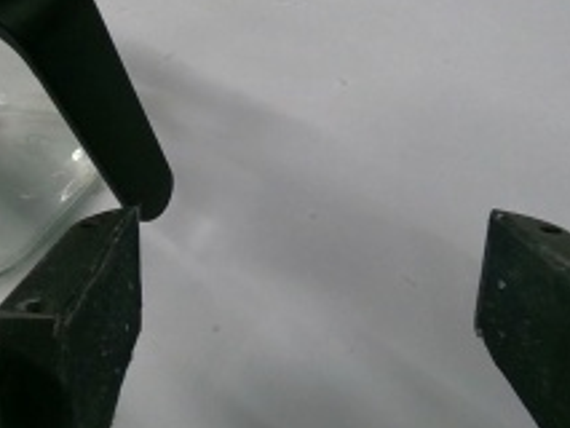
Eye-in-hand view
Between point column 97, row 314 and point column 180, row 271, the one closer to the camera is point column 97, row 314.
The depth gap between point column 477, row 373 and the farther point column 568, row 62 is 6.1 centimeters.
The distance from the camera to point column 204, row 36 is 21.8 centimeters.
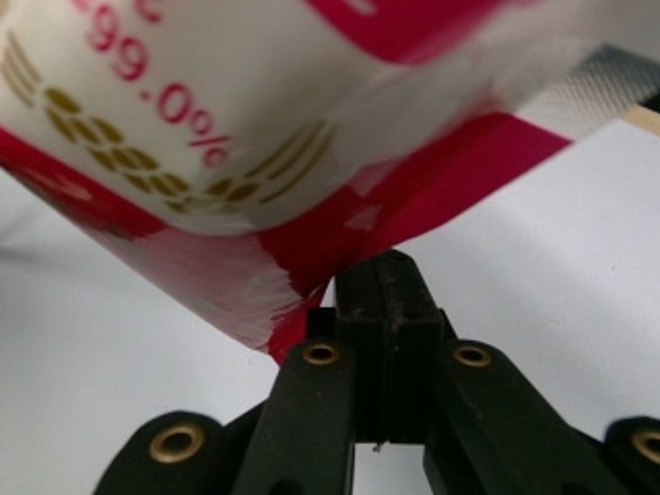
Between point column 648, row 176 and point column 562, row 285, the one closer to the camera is point column 562, row 285.
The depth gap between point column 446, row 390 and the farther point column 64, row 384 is 14.5 centimeters.
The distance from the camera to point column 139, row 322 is 23.7 centimeters.
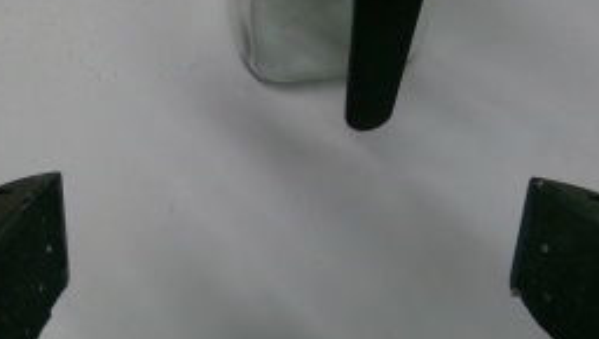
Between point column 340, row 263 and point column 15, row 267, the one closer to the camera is point column 15, row 267.
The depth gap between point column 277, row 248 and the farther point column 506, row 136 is 2.8 centimeters.
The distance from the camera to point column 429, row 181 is 18.6 centimeters.
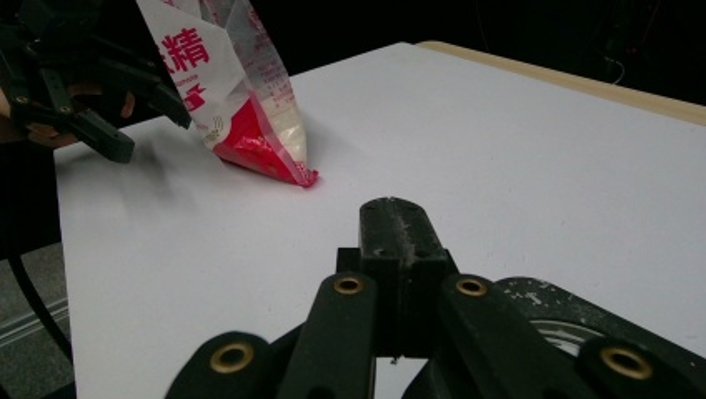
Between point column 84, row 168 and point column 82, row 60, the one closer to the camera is point column 82, row 60.
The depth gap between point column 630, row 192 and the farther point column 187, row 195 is 4.3 centimeters.
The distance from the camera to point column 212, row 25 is 26.4 centimeters.
